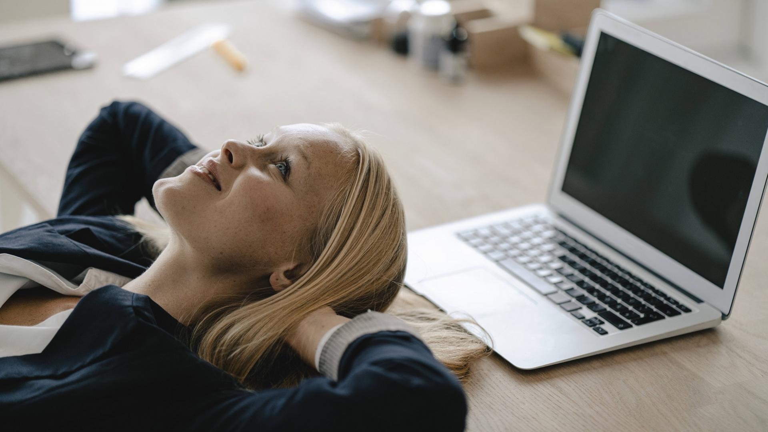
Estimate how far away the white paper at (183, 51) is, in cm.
196.0
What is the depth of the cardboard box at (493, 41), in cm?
190.1
